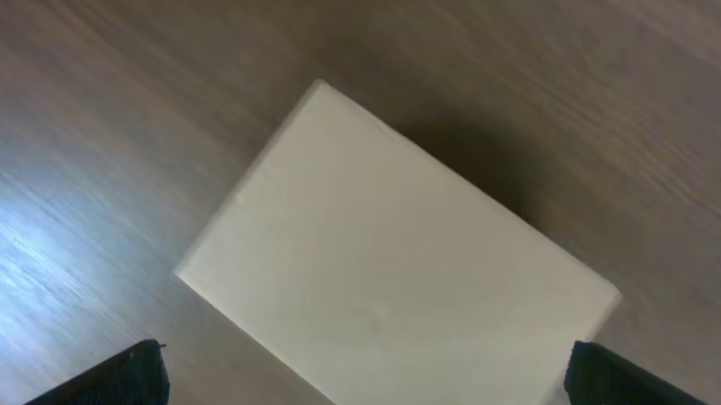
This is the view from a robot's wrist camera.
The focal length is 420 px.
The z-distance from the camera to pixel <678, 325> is 29.9 cm.
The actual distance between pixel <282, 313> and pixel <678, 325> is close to 28.6 cm.
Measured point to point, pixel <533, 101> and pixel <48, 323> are 43.1 cm apart.
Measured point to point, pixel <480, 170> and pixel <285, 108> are 16.6 cm apart.
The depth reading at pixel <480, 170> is 32.8 cm.
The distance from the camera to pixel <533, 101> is 33.0 cm.
